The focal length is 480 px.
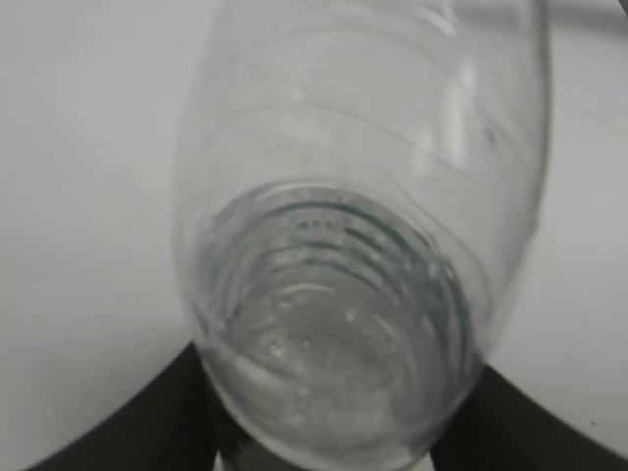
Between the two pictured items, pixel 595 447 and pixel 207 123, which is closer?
pixel 595 447

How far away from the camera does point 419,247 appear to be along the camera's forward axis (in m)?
0.218

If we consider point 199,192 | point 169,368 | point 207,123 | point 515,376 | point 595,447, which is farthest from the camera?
point 207,123

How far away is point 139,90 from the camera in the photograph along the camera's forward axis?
0.899ft

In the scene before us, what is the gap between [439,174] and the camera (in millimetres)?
268

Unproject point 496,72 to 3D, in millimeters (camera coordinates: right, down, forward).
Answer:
(126, -102, 336)

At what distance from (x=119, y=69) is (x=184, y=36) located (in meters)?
0.055

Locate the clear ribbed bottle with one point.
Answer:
(363, 255)

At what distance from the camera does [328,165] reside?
0.255 m

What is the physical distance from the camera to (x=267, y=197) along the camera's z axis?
0.750 feet

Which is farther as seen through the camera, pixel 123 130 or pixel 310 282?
pixel 123 130

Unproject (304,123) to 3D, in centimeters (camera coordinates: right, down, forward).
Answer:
(-0.5, -5.6, 28.1)

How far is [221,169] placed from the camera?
24.3 centimetres

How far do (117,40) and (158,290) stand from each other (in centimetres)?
20.2

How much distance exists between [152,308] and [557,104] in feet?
0.851

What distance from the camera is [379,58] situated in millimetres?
343

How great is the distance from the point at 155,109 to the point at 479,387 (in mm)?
228

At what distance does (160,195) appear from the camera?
8.58 inches
